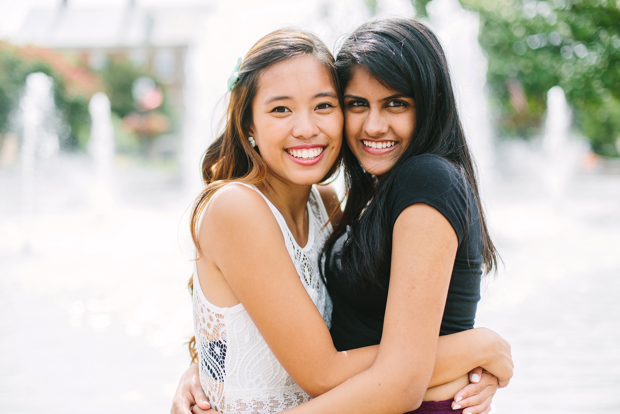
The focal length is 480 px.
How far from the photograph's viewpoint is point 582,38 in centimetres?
1367

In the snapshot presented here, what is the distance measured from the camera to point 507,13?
17.5m

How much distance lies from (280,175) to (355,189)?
0.51m

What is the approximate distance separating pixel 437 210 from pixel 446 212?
0.03 m

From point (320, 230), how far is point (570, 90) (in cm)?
1613

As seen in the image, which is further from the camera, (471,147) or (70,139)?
(70,139)

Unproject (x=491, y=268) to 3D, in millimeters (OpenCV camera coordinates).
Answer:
(815, 276, 2180)

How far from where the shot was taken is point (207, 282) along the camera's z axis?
187 cm

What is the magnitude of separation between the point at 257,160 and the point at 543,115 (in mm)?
30912

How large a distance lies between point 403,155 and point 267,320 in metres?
0.85

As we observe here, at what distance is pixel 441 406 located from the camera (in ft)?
5.74

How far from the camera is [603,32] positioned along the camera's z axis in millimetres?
12758

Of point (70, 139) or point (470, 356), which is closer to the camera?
point (470, 356)

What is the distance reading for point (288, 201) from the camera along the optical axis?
226cm

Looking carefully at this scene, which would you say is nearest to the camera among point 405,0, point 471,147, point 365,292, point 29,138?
point 365,292

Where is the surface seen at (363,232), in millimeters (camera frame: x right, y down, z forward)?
(207, 99, 1890)

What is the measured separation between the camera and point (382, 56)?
196cm

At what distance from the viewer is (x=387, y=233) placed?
1.80m

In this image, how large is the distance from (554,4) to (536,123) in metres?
15.4

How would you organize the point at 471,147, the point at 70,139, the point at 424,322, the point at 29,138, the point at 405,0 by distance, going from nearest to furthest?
the point at 424,322 → the point at 471,147 → the point at 29,138 → the point at 405,0 → the point at 70,139

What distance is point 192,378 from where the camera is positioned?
218 cm

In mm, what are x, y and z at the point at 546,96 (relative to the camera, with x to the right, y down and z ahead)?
(10482, -4863, 21469)

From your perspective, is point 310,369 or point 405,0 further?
point 405,0
